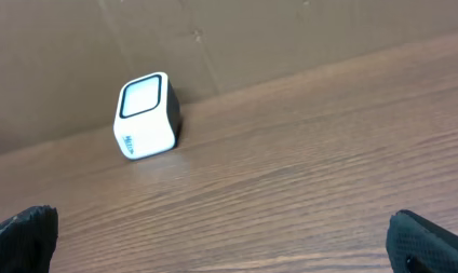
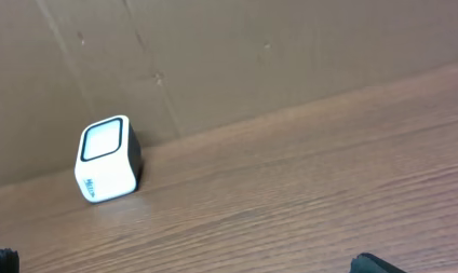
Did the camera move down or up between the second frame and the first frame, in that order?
down
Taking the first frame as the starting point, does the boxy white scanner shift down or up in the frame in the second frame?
down
